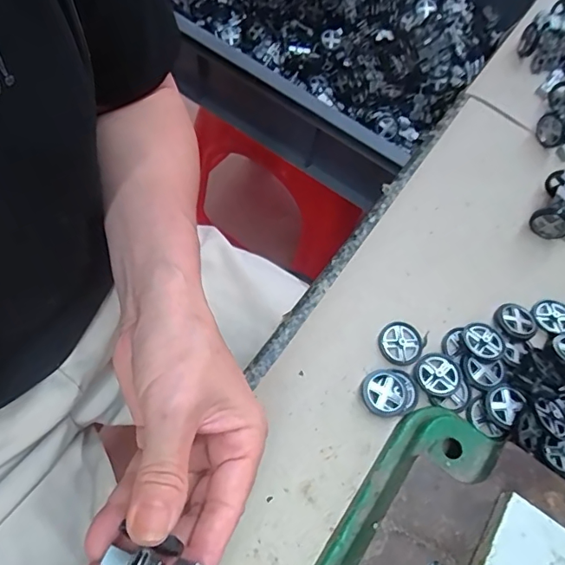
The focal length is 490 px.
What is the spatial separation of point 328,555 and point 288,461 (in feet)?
0.17

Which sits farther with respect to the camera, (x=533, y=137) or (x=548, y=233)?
(x=533, y=137)

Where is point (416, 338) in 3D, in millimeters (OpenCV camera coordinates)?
(86, 36, 318)

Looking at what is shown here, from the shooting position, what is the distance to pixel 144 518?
7.45 inches

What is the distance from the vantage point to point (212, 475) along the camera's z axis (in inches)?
9.01

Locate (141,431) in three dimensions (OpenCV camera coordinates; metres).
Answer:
(-0.072, 0.077, 0.254)

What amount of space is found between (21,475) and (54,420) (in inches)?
2.27

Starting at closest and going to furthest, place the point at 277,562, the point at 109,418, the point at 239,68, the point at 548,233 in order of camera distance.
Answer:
the point at 277,562, the point at 548,233, the point at 109,418, the point at 239,68

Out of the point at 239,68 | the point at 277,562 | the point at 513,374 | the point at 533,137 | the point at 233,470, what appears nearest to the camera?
the point at 233,470

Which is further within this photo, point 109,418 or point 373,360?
point 109,418

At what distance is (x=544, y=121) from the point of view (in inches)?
15.82

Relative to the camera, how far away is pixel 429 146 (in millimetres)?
394

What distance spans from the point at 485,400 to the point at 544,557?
0.307ft

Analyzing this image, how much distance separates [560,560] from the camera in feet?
0.74

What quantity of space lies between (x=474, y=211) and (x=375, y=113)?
249 mm

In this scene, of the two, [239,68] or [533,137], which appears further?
[239,68]

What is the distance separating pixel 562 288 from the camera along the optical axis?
13.97 inches

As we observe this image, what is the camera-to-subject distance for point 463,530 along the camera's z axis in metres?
0.24

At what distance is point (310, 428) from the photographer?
288mm

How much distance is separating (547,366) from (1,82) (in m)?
0.33

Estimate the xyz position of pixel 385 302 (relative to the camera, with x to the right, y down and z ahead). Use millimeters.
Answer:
(68, 13, 327)

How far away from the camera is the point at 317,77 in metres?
0.62

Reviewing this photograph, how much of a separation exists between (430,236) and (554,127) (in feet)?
0.48
